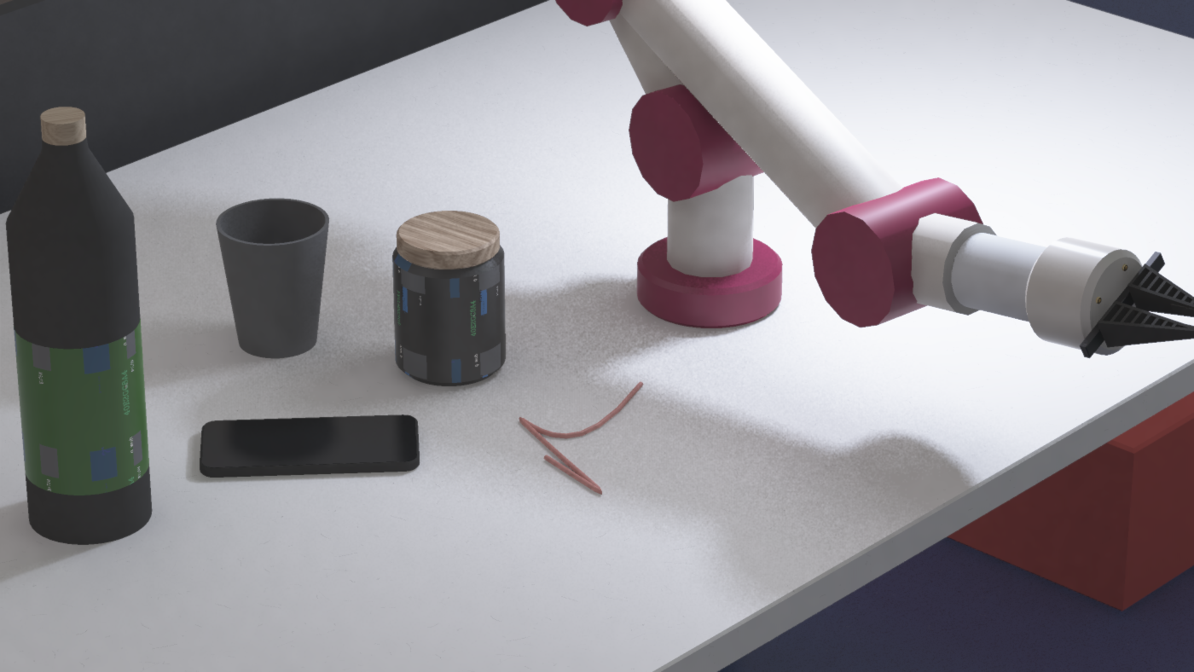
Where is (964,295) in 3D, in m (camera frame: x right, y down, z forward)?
(0.264, -0.029, 2.676)

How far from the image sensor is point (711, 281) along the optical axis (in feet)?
9.624

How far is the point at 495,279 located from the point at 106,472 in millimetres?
370

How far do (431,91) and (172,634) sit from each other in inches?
37.95

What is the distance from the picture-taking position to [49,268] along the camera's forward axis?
253.3 centimetres

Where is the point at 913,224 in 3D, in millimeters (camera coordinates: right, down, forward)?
(231, -81, 2704)

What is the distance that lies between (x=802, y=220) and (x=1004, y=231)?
16.9cm

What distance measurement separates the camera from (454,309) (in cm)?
281.3

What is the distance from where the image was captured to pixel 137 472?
8.626 ft

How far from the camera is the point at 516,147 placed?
10.689 ft

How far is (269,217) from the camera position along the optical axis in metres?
2.913

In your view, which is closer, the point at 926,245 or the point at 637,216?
the point at 926,245

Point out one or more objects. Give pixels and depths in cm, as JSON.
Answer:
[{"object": "cup", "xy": [275, 273], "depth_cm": 284.7}, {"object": "phone", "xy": [310, 446], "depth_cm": 274.4}]

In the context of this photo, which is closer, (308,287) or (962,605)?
(308,287)

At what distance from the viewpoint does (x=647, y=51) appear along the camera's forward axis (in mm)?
2904

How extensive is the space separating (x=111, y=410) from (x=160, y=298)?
0.407 m

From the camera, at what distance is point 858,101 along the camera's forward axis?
131.93 inches
